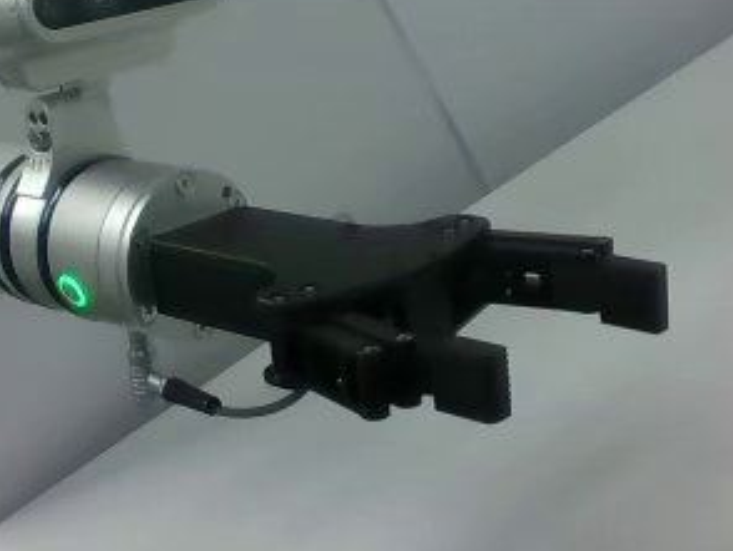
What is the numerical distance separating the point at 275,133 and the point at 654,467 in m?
0.405

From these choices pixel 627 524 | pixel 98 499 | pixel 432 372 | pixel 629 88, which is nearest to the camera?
pixel 432 372

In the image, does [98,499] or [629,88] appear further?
[629,88]

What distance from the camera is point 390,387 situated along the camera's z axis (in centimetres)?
38.9

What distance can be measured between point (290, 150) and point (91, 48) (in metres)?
0.455

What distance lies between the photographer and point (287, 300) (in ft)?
1.355

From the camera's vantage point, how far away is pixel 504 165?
0.994 m

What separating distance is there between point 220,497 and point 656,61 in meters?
0.436

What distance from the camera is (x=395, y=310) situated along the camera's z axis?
16.60 inches

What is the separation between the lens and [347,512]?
2.259ft

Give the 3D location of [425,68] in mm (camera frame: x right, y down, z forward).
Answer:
(37, -131, 955)

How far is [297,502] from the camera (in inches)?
28.28

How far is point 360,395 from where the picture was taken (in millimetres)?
387

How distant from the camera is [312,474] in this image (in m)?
0.735

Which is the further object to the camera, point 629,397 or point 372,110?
point 372,110

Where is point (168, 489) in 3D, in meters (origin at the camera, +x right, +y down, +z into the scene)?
(-0.105, 0.113, 0.803)

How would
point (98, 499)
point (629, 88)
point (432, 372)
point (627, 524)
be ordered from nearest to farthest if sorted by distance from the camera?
point (432, 372)
point (627, 524)
point (98, 499)
point (629, 88)

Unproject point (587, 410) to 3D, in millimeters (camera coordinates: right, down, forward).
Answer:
(93, 56, 659)

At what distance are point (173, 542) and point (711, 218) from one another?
306 mm

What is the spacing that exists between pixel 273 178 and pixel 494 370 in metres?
0.575

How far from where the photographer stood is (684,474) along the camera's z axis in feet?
1.926

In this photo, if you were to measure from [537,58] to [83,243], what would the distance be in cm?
55.0

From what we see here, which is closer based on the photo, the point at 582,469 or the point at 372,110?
the point at 582,469
